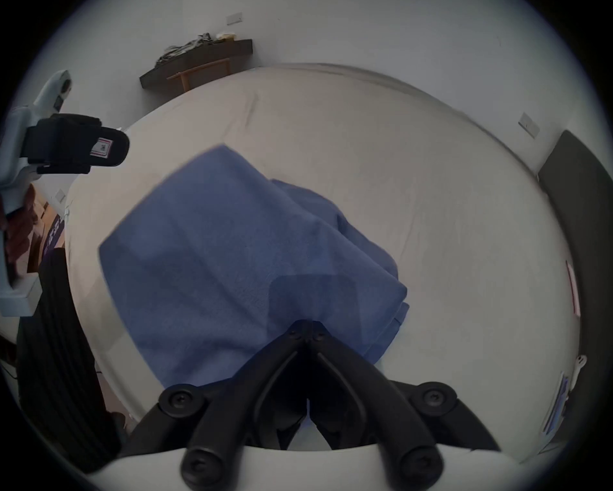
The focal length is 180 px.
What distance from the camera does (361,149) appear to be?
0.237m

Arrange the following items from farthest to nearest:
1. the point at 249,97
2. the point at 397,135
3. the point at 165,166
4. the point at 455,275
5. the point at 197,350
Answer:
the point at 249,97
the point at 397,135
the point at 165,166
the point at 455,275
the point at 197,350

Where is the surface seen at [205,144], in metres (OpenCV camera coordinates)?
(-0.165, -0.166, 0.244)

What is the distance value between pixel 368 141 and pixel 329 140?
0.217 feet

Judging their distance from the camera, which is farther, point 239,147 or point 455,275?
point 239,147

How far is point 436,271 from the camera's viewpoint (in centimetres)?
14.6

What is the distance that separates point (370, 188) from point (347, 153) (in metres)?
0.072

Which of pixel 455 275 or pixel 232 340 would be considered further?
pixel 455 275

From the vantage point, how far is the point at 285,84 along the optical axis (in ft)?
1.461

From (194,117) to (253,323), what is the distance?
1.589ft

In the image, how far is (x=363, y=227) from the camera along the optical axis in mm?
167

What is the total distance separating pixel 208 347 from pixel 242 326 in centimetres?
3.2

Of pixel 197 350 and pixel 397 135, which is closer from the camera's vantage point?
pixel 197 350

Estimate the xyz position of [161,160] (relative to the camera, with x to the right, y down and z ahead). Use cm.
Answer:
(-25.0, -14.6, 23.1)

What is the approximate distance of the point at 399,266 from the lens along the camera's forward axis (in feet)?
0.487

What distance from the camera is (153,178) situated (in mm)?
208

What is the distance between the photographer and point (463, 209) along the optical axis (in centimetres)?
19.2

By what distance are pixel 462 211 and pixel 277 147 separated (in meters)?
0.271

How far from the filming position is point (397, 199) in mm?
189

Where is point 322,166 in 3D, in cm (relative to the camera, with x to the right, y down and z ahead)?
(1.9, -9.7, 21.1)

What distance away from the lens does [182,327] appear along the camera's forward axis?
109 mm

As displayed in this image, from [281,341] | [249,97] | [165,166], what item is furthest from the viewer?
[249,97]

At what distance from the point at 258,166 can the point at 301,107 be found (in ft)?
0.753
